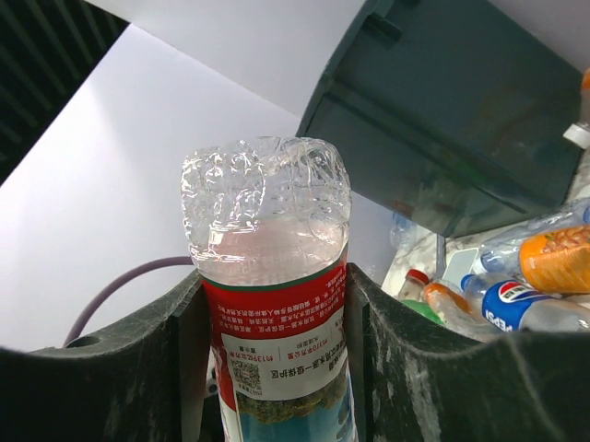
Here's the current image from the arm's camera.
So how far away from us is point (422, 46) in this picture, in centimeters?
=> 43.5
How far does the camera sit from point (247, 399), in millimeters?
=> 122
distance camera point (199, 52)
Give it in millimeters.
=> 943
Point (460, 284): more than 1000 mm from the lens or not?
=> no
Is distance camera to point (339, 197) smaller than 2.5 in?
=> no
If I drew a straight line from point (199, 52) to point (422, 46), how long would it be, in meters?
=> 0.694
